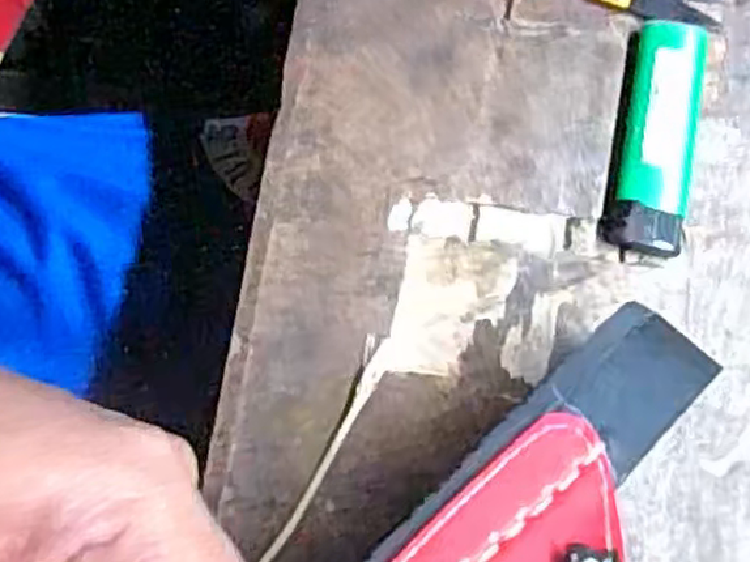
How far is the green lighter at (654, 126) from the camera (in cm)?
31.9
